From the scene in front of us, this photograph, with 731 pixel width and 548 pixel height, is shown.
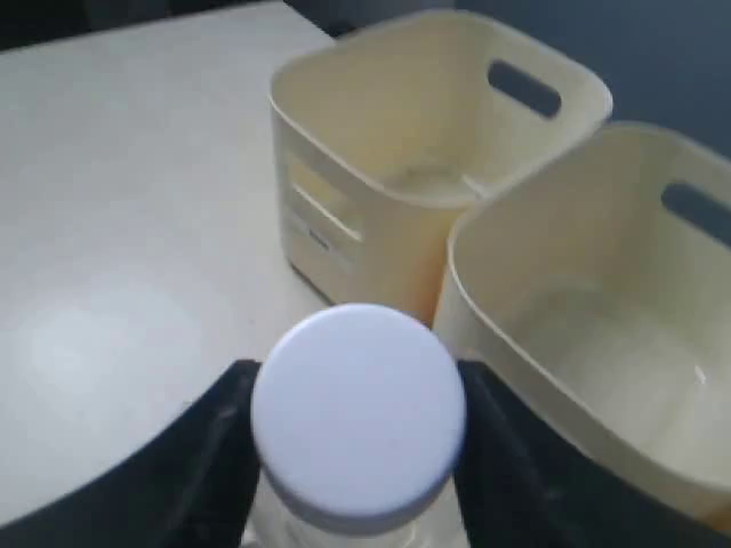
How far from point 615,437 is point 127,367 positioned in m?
0.30

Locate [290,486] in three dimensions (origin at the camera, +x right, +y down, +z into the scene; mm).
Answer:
(-9, 30, 72)

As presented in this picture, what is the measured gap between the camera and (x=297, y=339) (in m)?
0.10

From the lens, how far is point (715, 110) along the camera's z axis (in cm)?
68.1

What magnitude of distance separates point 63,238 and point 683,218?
1.569ft

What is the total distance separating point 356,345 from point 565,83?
41.4cm

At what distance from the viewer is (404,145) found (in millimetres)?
544

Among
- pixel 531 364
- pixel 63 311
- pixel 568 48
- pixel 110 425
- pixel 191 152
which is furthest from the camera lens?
pixel 568 48

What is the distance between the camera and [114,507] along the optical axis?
68 mm

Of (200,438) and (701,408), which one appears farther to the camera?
(701,408)

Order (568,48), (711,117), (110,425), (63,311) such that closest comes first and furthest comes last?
(110,425)
(63,311)
(711,117)
(568,48)

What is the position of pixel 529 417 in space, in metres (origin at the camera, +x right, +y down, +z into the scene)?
(0.027, 0.027, 0.091)

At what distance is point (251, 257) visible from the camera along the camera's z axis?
0.46m

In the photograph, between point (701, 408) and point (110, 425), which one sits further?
point (701, 408)

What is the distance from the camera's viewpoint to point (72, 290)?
1.373 ft

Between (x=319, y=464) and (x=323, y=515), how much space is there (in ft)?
0.04

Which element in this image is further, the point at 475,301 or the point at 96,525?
the point at 475,301

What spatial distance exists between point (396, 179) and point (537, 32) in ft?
1.42

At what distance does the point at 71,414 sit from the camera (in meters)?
0.36

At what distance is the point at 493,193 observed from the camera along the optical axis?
0.32 meters

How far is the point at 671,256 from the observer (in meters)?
0.43

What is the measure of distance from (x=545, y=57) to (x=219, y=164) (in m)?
0.30

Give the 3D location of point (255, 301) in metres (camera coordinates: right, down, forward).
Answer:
(-0.083, 0.040, 0.432)
